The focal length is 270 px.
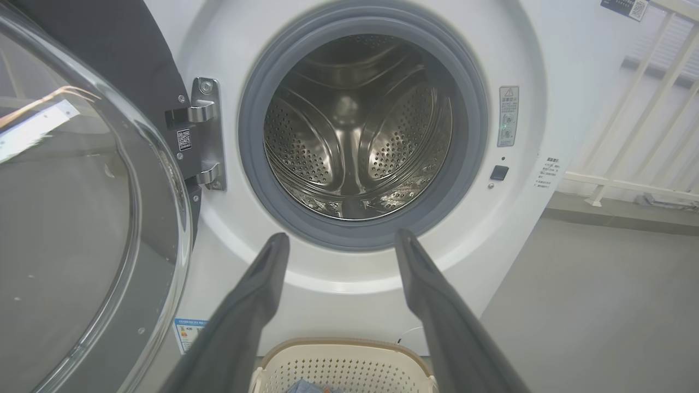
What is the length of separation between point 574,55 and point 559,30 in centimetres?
3.8

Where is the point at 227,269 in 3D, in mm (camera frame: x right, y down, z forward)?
(-182, 118, 404)

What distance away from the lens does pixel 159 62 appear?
0.21 m

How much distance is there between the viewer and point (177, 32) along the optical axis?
0.25 m

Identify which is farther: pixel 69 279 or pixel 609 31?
pixel 609 31

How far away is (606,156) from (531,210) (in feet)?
4.34

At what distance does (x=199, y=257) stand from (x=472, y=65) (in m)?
0.44

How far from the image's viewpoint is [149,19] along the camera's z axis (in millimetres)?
195

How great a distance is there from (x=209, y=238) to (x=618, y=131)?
1714 millimetres

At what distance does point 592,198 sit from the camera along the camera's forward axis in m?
1.37

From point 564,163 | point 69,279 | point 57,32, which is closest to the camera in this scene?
point 57,32

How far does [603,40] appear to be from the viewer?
0.29 meters

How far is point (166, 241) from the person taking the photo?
0.20 metres

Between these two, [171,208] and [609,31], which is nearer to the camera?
[171,208]

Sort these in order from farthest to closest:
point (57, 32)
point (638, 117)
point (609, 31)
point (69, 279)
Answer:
point (638, 117) > point (609, 31) > point (69, 279) > point (57, 32)

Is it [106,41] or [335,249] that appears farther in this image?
[335,249]

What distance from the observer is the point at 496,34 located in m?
0.29

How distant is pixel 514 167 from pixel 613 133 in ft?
4.34

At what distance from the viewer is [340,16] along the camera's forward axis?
0.28 m

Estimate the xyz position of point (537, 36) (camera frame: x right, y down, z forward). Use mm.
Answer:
(208, -171, 287)

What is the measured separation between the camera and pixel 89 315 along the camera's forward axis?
8.43 inches

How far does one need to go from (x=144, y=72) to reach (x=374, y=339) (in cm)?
54.5

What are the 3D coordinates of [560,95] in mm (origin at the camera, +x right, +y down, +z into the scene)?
(262, -118, 322)
